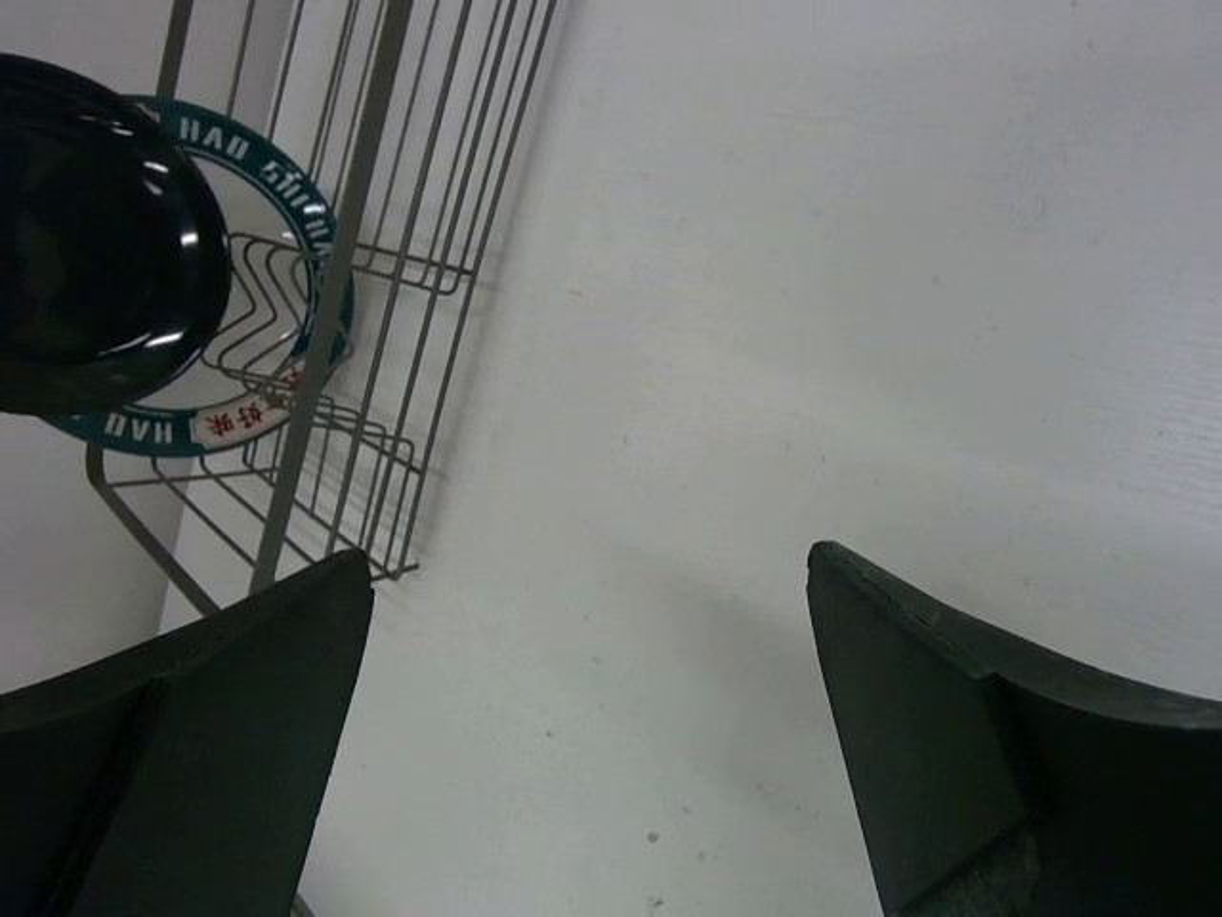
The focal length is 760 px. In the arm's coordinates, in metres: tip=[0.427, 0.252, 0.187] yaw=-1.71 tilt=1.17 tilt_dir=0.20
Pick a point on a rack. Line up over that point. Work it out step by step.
Rack: at (451, 58)
Spot straight below the gripper: (877, 575)
Offset right in the picture ≈ -0.195 m
Offset up in the picture ≈ 0.282 m
Picture right, in the arm's axes = (cos(yaw), sin(yaw)) = (cos(-1.71), sin(-1.71)) = (-0.139, -0.990)
Picture up, in the arm's axes = (-sin(yaw), cos(yaw)) = (0.990, -0.139)
Move = offset right × picture right + offset up × picture up = -0.195 × (-0.139, -0.990) + 0.282 × (0.990, -0.139) = (0.306, 0.154) m
Goal = tip + move = (0.427, 0.252) + (0.306, 0.154) = (0.733, 0.406) m
Length of the move = √(0.306² + 0.154²) = 0.343 m
Lined up before moving (within 0.02 m)? 0.343 ≥ 0.02, so no
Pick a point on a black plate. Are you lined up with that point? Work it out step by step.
Black plate: at (111, 224)
Spot straight below the gripper: (877, 575)
Offset right in the picture ≈ -0.290 m
Offset up in the picture ≈ 0.169 m
Picture right, in the arm's axes = (cos(yaw), sin(yaw)) = (cos(-1.71), sin(-1.71)) = (-0.139, -0.990)
Picture up, in the arm's axes = (-sin(yaw), cos(yaw)) = (0.990, -0.139)
Move = offset right × picture right + offset up × picture up = -0.290 × (-0.139, -0.990) + 0.169 × (0.990, -0.139) = (0.208, 0.264) m
Goal = tip + move = (0.427, 0.252) + (0.208, 0.264) = (0.635, 0.516) m
Length of the move = √(0.208² + 0.264²) = 0.336 m
Lined up (within 0.02 m)? 0.336 ≥ 0.02, so no
